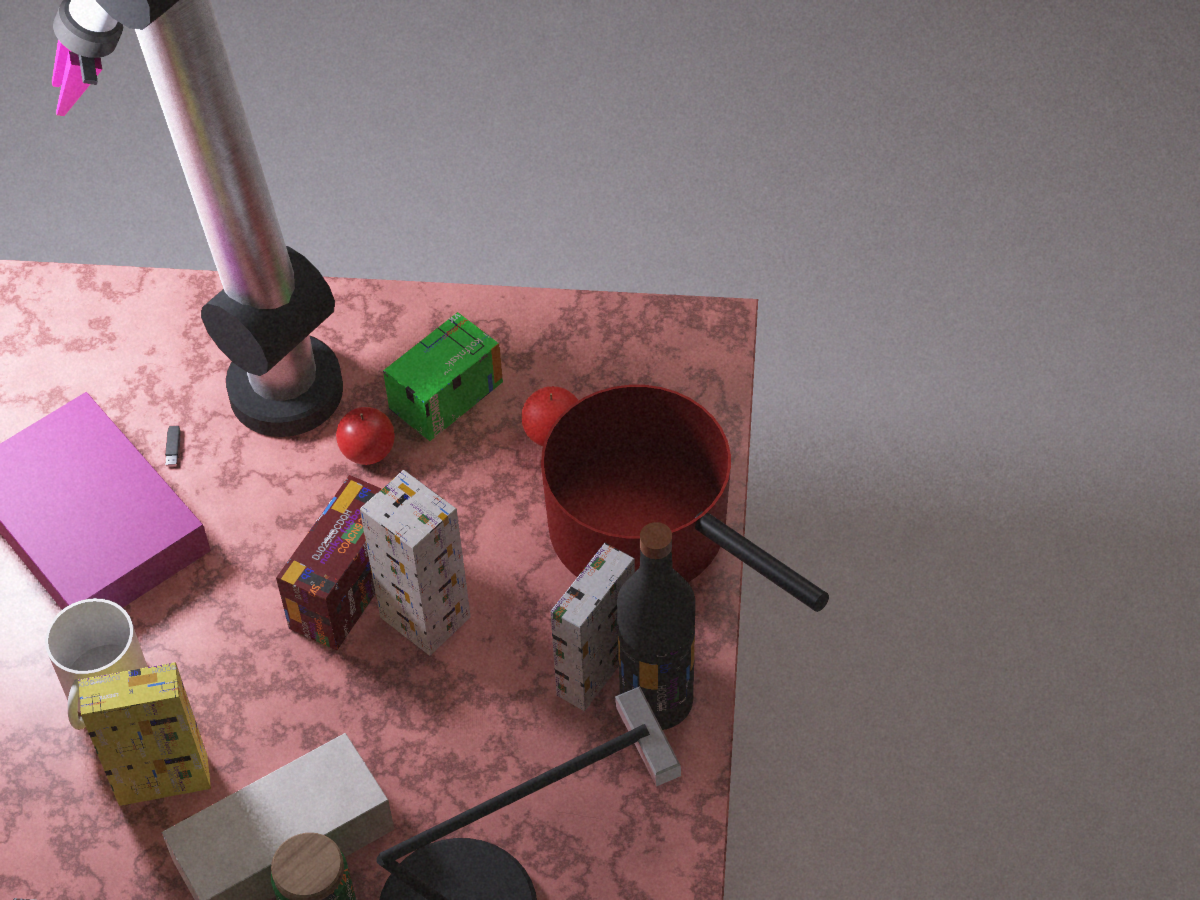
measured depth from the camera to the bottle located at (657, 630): 2.16m.
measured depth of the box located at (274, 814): 2.19m.
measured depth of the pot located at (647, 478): 2.49m.
